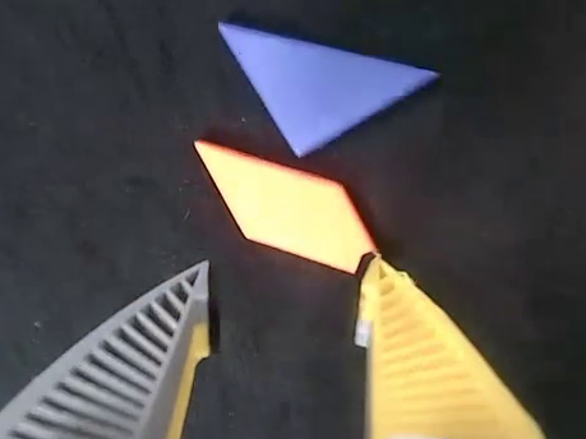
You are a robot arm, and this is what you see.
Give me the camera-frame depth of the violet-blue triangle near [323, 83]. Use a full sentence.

The depth of the violet-blue triangle near [323, 83] is 17.6 cm.

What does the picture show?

Two flat coloured shapes, a blue triangle and an orange parallelogram, lie on a dark surface in front of a gripper's two ribbed fingers.

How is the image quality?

The image is somewhat soft and grainy, and the orange piece looks overexposed.

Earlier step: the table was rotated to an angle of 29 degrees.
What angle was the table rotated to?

29 degrees

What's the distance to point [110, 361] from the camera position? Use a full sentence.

Point [110, 361] sits 9.6 cm from the camera.

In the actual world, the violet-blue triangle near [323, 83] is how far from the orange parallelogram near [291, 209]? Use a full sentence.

From the violet-blue triangle near [323, 83] to the orange parallelogram near [291, 209] it is 4.1 cm.

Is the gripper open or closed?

The gripper is open, with a clear gap between its fingers.

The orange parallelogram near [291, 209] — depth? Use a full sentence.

The camera depth at the orange parallelogram near [291, 209] is 18.5 cm.

